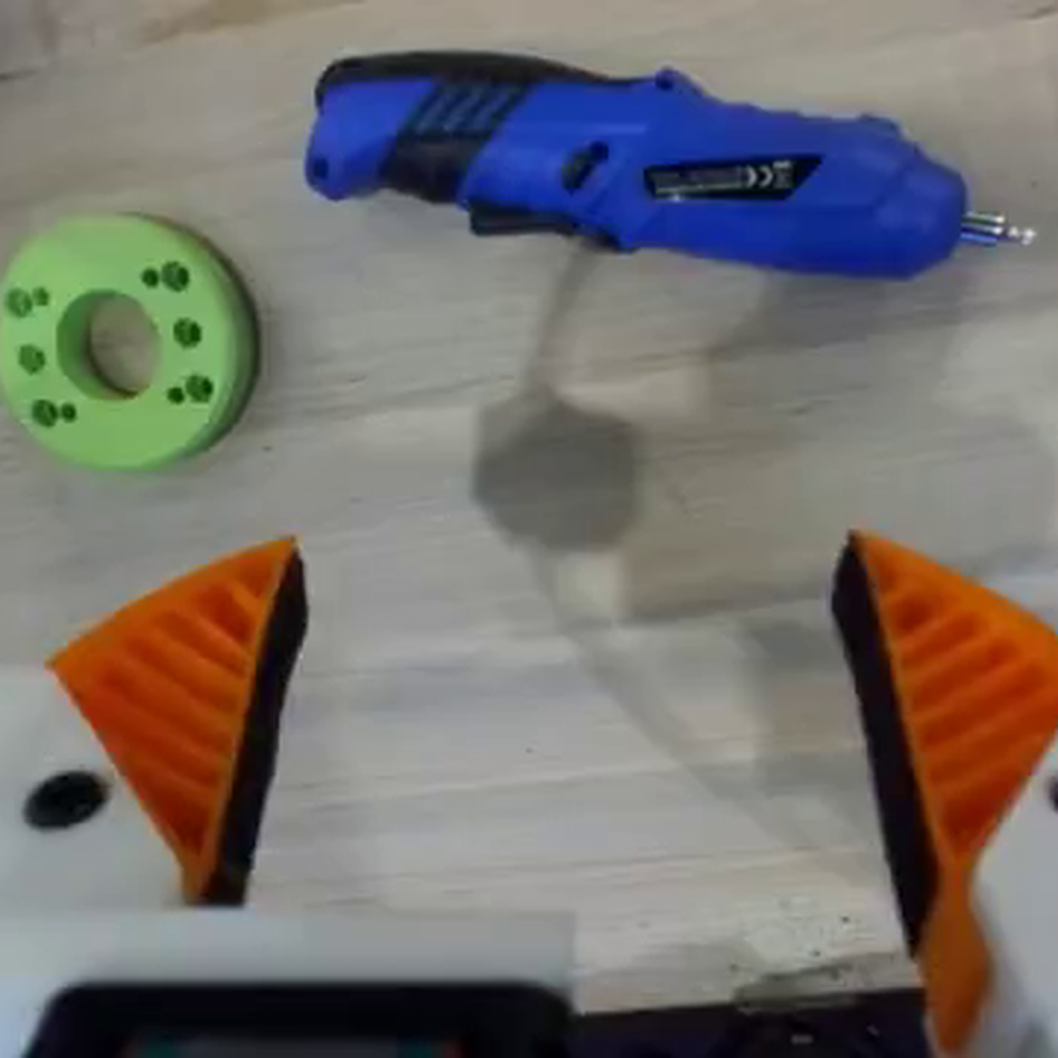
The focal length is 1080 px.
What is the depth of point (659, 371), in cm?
37.1
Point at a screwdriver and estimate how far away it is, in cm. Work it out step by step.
Position in the image: (624, 171)
Edges: (315, 121), (965, 199)
Span in the image = √((965 - 315)² + (199 - 121)²) = 655 px
Physical span ≈ 19.8 cm
Distance from the camera = focal length · physical span / span in the image = 1080 · 19.8 / 655 = 32.6 cm
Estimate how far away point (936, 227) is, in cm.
31.5
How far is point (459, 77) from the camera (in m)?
0.328
